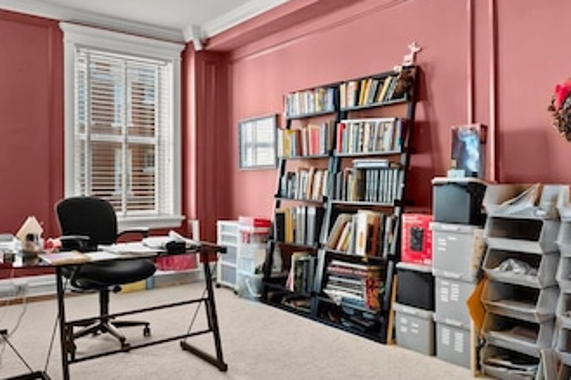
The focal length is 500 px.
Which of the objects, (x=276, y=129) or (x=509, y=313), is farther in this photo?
(x=276, y=129)

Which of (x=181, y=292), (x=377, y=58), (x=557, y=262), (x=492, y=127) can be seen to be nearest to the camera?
(x=557, y=262)

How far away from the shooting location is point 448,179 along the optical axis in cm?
340

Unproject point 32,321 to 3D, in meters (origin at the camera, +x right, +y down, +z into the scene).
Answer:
(-2.06, 1.07, 3.86)

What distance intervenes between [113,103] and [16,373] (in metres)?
3.27

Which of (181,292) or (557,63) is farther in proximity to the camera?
(181,292)

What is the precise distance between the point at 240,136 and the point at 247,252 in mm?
1480

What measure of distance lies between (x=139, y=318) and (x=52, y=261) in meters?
1.80

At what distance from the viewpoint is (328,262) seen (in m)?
4.27

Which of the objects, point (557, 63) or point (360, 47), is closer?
point (557, 63)

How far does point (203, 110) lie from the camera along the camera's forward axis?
5.84m

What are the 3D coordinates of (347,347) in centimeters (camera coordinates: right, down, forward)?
(41, 108, 355)

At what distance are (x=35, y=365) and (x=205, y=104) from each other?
3640 millimetres

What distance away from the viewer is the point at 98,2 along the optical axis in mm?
4757

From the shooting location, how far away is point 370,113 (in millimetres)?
4398

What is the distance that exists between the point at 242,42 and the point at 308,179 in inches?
76.4

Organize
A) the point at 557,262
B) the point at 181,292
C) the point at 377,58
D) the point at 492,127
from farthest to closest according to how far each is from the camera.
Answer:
1. the point at 181,292
2. the point at 377,58
3. the point at 492,127
4. the point at 557,262

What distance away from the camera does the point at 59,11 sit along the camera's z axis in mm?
4814

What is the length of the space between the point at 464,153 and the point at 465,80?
0.54 meters

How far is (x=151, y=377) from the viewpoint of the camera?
9.44 feet

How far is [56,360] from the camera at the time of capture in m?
3.06

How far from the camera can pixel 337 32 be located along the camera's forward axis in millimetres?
4650

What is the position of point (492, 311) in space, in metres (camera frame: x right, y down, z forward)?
(1.18, 0.71, 3.13)
